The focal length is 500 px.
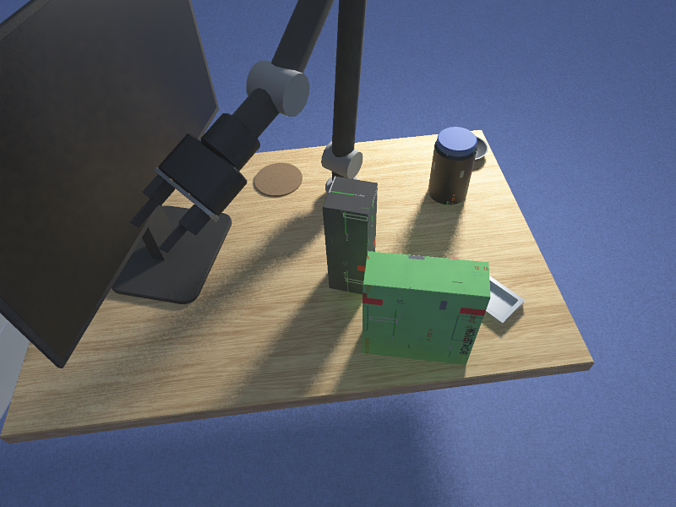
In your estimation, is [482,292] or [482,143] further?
[482,143]

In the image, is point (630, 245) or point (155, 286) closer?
point (155, 286)

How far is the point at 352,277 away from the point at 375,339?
0.126 m

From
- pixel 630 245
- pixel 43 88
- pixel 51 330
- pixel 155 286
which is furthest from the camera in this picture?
pixel 630 245

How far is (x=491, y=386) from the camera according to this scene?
1565mm

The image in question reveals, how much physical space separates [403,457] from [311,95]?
1.875 m

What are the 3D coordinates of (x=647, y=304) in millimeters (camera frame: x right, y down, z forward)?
(1083, 179, 1733)

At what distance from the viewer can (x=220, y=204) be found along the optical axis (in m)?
0.608

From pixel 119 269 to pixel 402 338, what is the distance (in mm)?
453

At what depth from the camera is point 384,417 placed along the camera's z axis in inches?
59.67

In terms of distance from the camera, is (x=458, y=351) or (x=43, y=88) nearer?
(x=43, y=88)

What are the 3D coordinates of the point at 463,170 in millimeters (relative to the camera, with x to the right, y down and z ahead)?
(236, -156, 932)

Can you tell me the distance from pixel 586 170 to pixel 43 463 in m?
2.304

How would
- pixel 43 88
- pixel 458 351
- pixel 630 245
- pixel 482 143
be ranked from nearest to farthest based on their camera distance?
1. pixel 43 88
2. pixel 458 351
3. pixel 482 143
4. pixel 630 245

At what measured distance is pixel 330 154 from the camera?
938 mm

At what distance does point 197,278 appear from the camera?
90.1 centimetres

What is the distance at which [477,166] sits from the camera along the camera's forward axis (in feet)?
3.542

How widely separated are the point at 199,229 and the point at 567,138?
2166mm

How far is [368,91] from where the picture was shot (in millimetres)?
2610

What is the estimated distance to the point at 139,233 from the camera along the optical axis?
81.9 centimetres

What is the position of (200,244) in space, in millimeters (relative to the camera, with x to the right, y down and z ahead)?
(-264, -17, 952)

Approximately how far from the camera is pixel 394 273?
666 millimetres

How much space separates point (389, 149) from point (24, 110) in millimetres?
743
